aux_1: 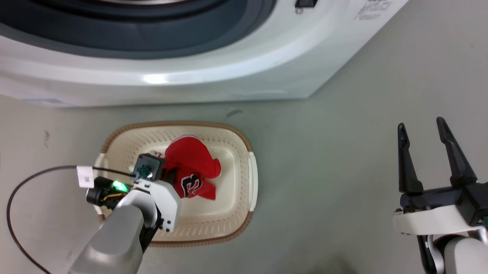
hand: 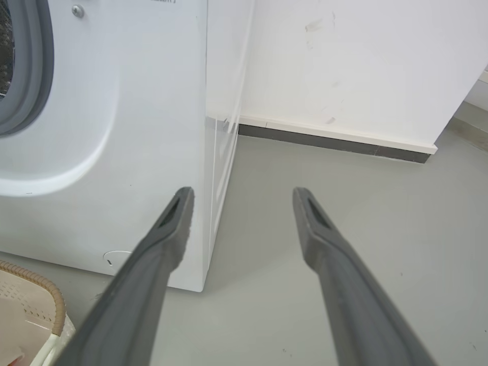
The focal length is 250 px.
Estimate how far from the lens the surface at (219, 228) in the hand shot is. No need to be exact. 619 mm or so.
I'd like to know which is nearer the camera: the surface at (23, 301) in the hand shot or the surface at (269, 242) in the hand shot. The closer one is the surface at (23, 301) in the hand shot.
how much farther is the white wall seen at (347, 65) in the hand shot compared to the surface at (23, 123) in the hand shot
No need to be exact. Around 469 mm, I think.
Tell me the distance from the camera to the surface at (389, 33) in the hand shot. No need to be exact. 669 mm, roughly.
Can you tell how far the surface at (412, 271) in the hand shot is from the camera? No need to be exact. Looks like 582 mm.
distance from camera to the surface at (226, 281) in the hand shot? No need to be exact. Somewhere near 522 mm.
